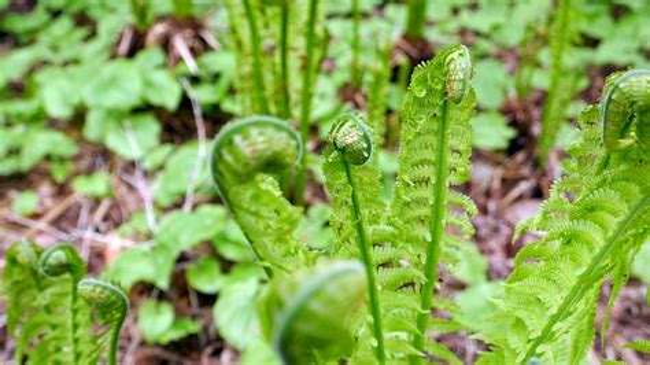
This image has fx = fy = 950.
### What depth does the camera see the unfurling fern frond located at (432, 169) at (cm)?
The range from the camera to the unfurling fern frond located at (432, 169) is 66.0 centimeters.

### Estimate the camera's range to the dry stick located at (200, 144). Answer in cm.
The distance between the lens and the dry stick located at (200, 144) is 116.5 centimeters.

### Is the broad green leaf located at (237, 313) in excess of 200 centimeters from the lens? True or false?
false

